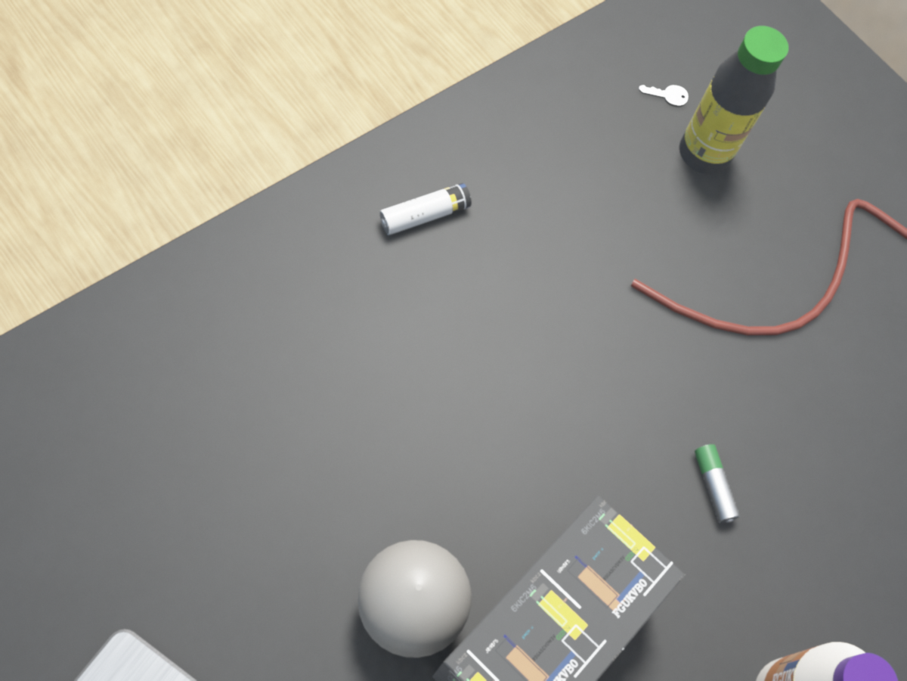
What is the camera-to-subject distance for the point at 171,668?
0.591 m

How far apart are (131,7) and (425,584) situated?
1325 mm

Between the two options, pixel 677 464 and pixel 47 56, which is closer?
pixel 677 464

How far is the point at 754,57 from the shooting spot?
67.6 cm

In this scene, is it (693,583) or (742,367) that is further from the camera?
(742,367)

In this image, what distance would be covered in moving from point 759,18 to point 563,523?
471mm

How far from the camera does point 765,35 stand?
2.245 ft

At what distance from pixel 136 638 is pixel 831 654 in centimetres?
39.5

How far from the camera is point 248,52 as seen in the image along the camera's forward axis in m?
1.596

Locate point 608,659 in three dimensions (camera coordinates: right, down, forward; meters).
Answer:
(0.084, 0.174, 0.557)

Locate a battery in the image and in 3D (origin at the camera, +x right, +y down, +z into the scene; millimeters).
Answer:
[425, 209], at (-20, -93, 728)

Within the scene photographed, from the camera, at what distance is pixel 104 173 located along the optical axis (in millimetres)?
1483

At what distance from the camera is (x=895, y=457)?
0.705 m

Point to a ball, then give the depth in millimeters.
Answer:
(414,598), 568 millimeters

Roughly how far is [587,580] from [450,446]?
14.4cm

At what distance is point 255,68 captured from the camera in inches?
62.42

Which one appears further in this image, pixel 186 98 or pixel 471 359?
pixel 186 98

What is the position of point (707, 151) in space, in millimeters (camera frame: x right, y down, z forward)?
(189, -141, 762)

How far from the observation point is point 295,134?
1.544 meters
